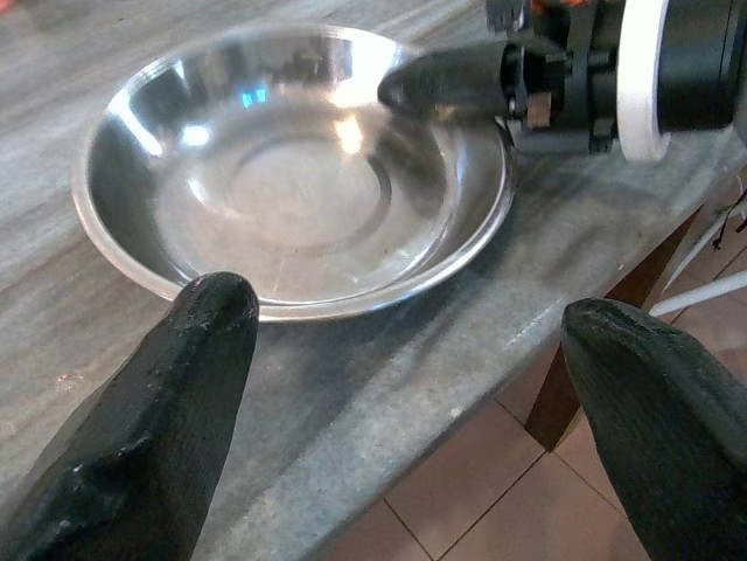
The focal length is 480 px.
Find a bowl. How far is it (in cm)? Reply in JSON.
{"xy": [250, 157], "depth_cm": 22.5}
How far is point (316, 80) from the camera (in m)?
0.233
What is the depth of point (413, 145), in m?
0.220
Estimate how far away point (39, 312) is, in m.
0.176
